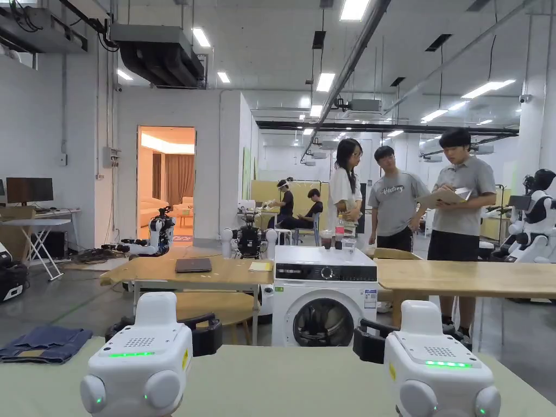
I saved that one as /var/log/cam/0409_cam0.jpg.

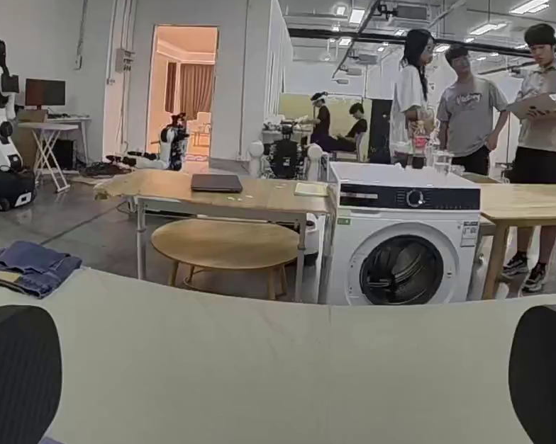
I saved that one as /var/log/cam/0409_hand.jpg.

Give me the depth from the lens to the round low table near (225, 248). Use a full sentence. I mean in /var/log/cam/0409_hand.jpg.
In camera coordinates, the round low table near (225, 248) has a depth of 194 cm.
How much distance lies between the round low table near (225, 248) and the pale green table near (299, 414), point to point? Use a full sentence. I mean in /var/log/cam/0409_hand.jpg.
The real-world distance between the round low table near (225, 248) and the pale green table near (299, 414) is approximately 129 cm.
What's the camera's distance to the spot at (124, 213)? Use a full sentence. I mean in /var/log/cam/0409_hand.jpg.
Relative to the camera, the spot at (124, 213) sits at a depth of 386 cm.
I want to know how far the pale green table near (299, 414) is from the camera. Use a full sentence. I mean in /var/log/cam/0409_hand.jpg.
The distance from the camera to the pale green table near (299, 414) comes out to 70 cm.
